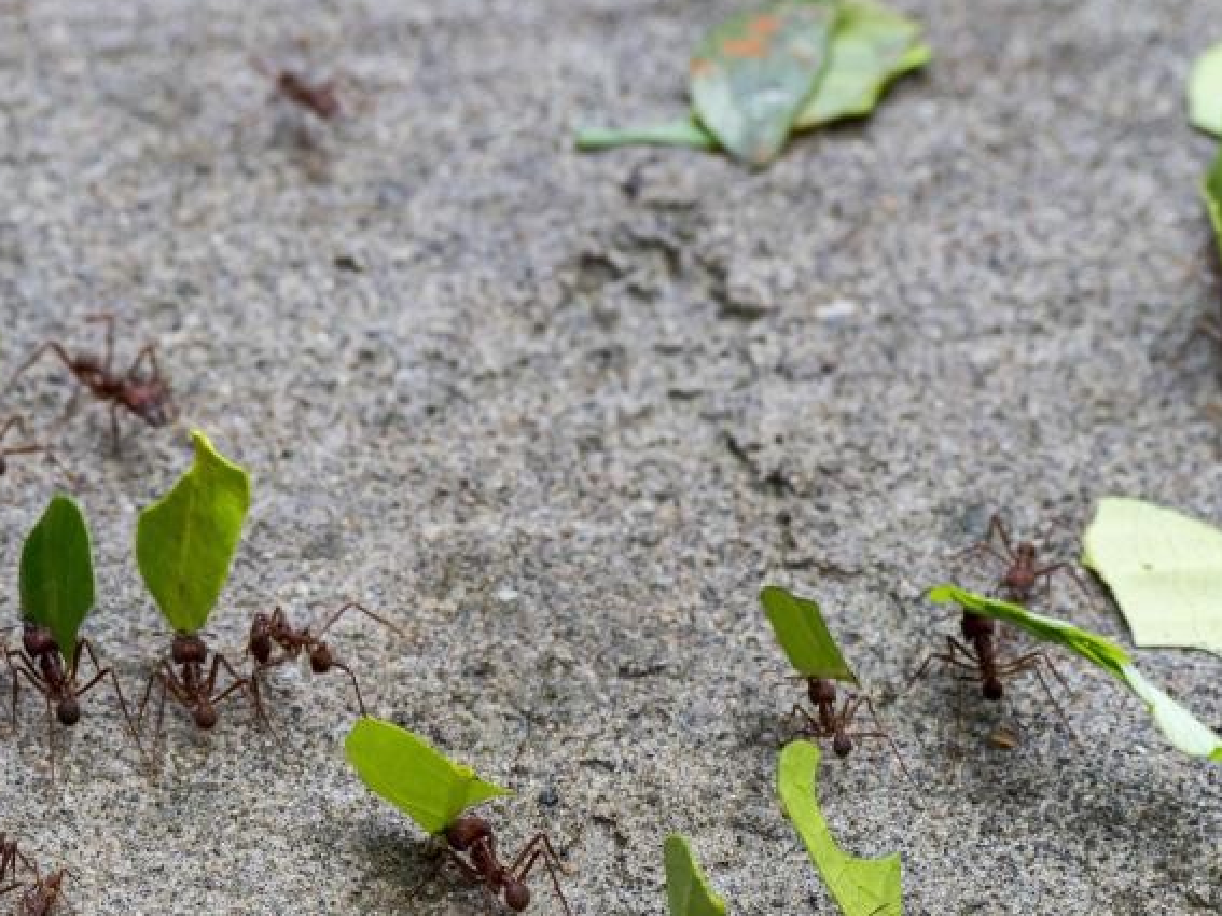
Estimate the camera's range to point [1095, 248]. Roughly 23.1 cm.
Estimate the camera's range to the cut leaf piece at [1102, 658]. Roughly 19.6 cm.
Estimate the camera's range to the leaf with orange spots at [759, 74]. Roughly 24.0 cm.
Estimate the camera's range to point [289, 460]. Roughly 21.6 cm.
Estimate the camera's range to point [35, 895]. Roughly 19.2 cm.
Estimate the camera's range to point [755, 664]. Roughly 20.6 cm.
